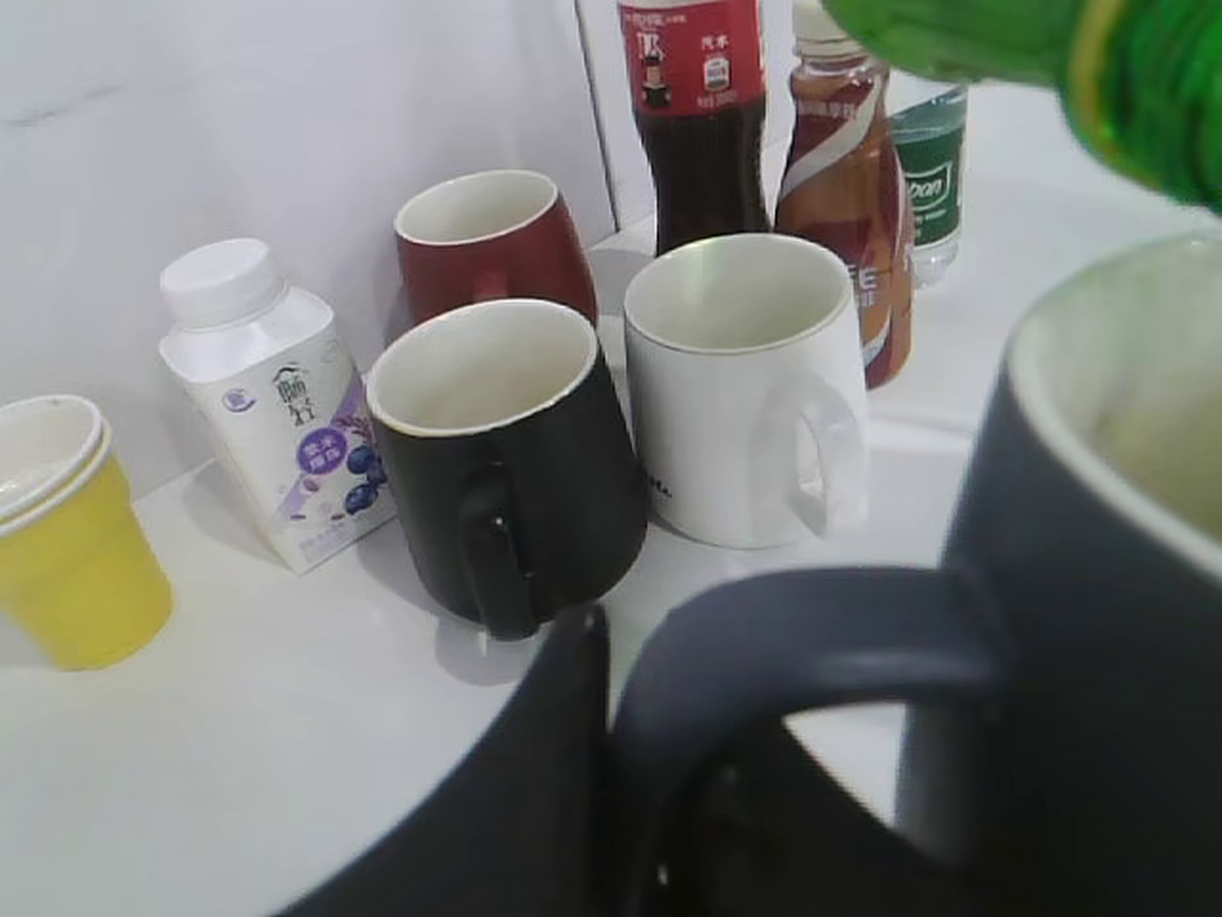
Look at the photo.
**Question:** If you convert top-origin pixel y to y-up coordinates using y' = height - y, which has the larger y', the red mug at (520, 220) or the glossy black mug at (516, 476)?
**Answer:** The red mug.

**Question:** Were the two exactly the same model, which would appear bigger in this gripper's view, the red mug at (520, 220) or the glossy black mug at (516, 476)?
**Answer:** The glossy black mug.

**Question:** If the bottle at (256, 352) is struck on the side facing toward the glossy black mug at (516, 476), which way does it get knocked from the camera's view, left or right?
**Answer:** Left.

**Question:** From the camera's view, to catch the red mug at (520, 220) before it topples sideways into the bottle at (256, 352), put the support on its right or left side?
**Answer:** Left.

**Question:** If pixels are streamed from the bottom row upward, does the red mug at (520, 220) arrive after the glossy black mug at (516, 476)?
**Answer:** Yes.

**Question:** If depth is the z coordinate along the optical axis, pointing away from the lens, is the depth of the red mug at (520, 220) lower than that of the glossy black mug at (516, 476)?
**Answer:** No.

